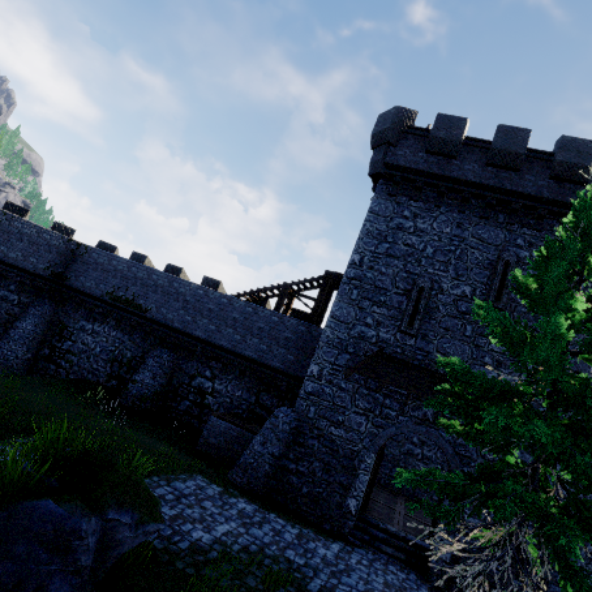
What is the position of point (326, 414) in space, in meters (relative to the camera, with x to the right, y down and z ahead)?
(1.25, 4.50, 16.48)

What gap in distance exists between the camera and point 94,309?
2478 cm

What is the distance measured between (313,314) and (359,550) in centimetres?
1070

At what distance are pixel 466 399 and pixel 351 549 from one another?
8.21m

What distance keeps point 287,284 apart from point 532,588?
17068 mm

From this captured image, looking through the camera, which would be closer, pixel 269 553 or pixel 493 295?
pixel 269 553

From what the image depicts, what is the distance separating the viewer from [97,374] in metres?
23.8

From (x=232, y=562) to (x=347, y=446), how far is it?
6.57 metres

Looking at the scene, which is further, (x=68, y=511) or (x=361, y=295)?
(x=361, y=295)

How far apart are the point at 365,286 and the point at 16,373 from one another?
1942cm

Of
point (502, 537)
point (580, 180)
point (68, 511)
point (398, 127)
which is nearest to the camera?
point (68, 511)

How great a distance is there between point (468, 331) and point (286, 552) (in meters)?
9.62

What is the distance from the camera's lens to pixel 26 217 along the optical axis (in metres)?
28.4

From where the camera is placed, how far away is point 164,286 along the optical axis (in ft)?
77.0

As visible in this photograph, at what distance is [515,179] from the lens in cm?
1615

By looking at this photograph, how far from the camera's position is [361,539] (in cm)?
1507

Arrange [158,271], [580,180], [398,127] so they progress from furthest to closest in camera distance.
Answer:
[158,271] → [398,127] → [580,180]

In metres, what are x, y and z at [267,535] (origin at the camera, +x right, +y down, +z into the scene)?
(-0.73, 6.76, 12.56)

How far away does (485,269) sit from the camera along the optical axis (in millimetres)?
16121

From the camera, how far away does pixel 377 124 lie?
1869cm

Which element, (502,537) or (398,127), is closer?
(502,537)

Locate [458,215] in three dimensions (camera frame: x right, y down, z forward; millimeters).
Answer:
(6889, -3403, 16920)

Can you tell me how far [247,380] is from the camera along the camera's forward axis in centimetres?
2145
